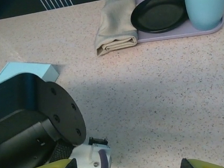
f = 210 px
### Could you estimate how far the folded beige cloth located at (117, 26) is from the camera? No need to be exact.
about 53 cm

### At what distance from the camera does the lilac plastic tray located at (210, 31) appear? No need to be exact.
about 43 cm

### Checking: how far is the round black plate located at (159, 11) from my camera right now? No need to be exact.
about 53 cm

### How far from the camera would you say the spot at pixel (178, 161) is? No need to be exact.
about 31 cm

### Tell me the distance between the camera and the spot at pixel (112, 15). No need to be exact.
about 53 cm

